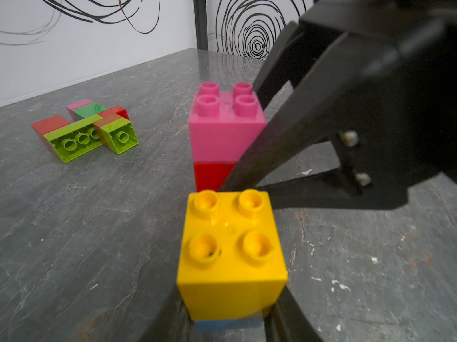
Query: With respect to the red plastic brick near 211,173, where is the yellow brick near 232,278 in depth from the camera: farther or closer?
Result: closer
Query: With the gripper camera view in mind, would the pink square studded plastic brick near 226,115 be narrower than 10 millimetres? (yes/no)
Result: No.
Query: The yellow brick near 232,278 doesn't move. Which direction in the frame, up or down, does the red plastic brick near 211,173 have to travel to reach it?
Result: down
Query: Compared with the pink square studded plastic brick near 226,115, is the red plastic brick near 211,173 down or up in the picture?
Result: down
